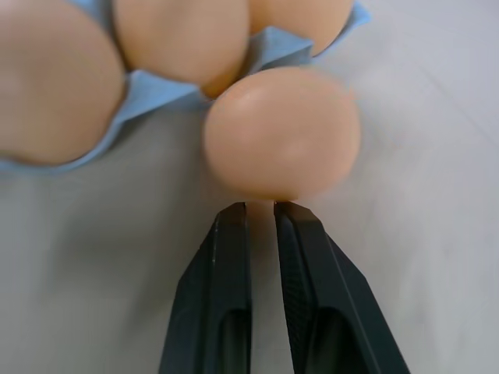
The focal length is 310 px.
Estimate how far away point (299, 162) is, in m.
0.082
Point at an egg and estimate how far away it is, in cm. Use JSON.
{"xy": [281, 132], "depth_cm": 8.0}
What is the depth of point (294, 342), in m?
0.071
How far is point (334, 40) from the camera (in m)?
0.125
